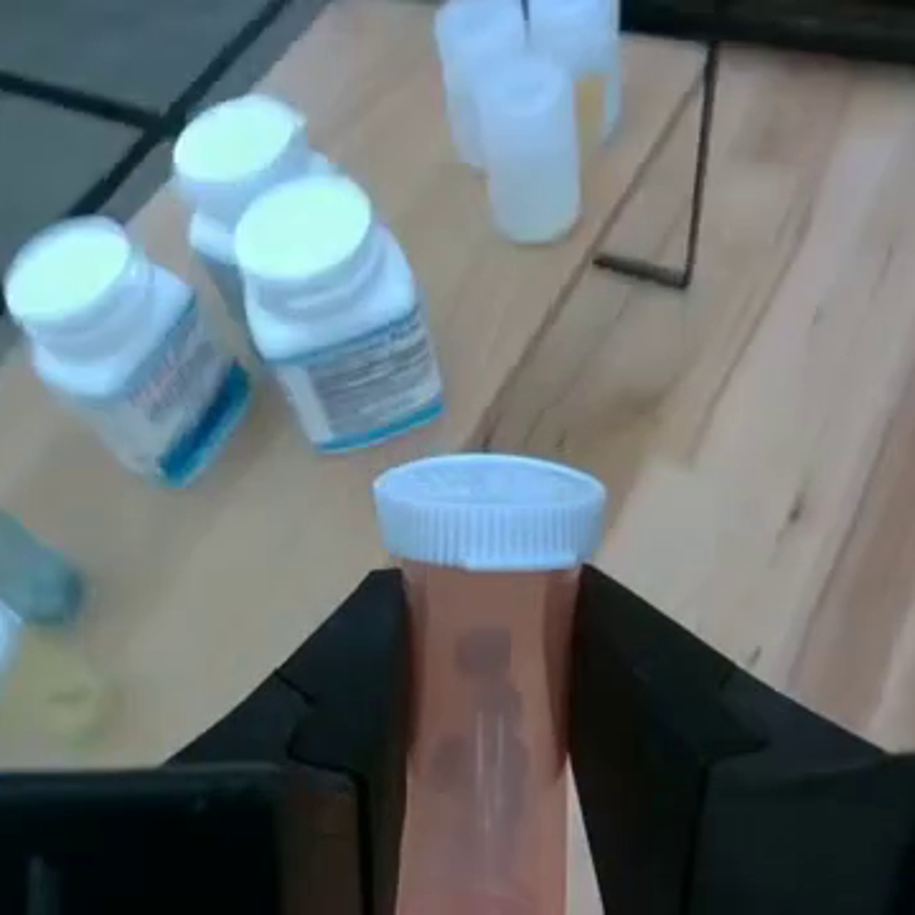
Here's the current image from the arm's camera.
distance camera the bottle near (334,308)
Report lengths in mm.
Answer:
226 mm
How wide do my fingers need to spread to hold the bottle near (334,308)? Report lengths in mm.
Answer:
48 mm
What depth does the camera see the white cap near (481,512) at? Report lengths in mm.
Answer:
90 mm
